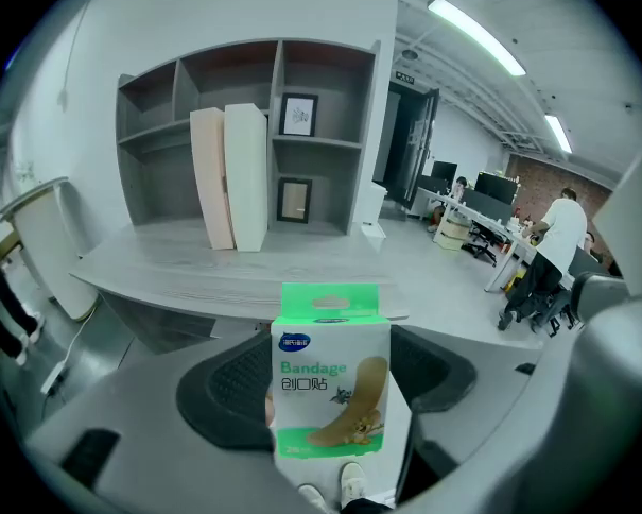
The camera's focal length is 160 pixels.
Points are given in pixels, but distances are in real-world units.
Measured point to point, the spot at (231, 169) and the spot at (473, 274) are 2824 millimetres apart.
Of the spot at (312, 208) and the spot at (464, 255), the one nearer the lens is the spot at (312, 208).
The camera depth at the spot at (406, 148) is 2699 millimetres.
